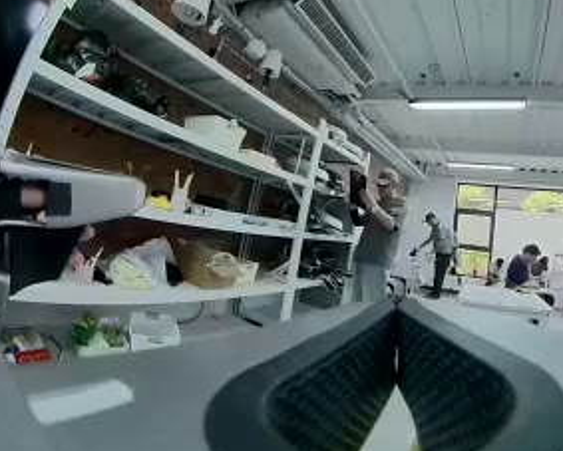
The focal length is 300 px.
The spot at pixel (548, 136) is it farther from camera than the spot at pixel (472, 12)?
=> yes
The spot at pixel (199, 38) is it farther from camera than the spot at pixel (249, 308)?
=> no
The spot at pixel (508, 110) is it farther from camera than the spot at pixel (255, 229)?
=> yes
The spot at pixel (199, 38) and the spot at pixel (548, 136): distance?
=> around 14.3 feet
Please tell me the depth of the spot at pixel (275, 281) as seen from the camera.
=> around 8.2 feet
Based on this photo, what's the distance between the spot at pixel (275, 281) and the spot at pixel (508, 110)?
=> around 10.5 feet
